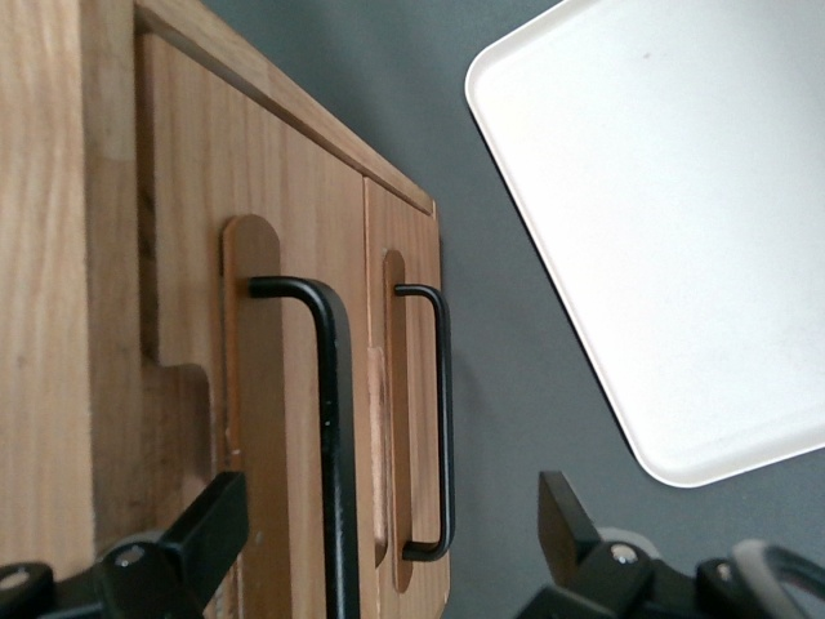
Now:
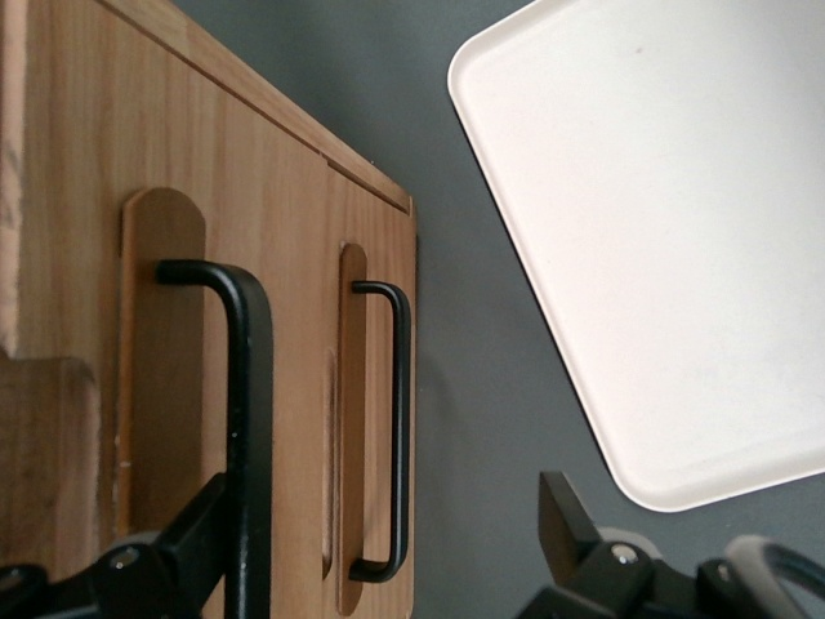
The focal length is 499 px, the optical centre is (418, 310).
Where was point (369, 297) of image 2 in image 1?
[408, 299]
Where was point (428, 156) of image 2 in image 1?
[448, 161]
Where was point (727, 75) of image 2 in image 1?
[731, 77]
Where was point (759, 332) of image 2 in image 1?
[768, 317]
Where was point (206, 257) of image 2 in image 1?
[281, 272]
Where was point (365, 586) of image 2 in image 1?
[415, 565]
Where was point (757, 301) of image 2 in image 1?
[765, 288]
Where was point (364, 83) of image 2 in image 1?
[383, 92]
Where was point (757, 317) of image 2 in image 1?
[765, 303]
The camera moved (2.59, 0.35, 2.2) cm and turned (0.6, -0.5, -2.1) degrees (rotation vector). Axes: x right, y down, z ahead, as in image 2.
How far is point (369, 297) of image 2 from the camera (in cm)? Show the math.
Same point in image 1: (408, 299)
Lens distortion: small
Corrected for the turn = (408, 299) rotated by (-0.6, 0.5, 2.1) degrees = (413, 304)
Disparity in x = 413 - 369 = 44 px
Pixels from centre = 413 - 418 = -5 px
Depth = (focal length * move right - pixels from centre * move ahead) / disparity = (499 * 2.59 - (-5) * 2.2) / 44 = (1292.41 - (-11)) / 44 = 1303.41 / 44 = 29.6 cm
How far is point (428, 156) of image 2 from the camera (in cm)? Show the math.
Same point in image 1: (448, 161)
Lens distortion: small
Corrected for the turn = (448, 161) rotated by (-0.6, 0.5, 2.1) degrees = (458, 168)
Disparity in x = 458 - 428 = 30 px
Pixels from centre = 458 - 418 = 40 px
Depth = (focal length * move right - pixels from centre * move ahead) / disparity = (499 * 2.59 - 40 * 2.2) / 30 = (1292.41 - 88) / 30 = 1204.41 / 30 = 40.1 cm
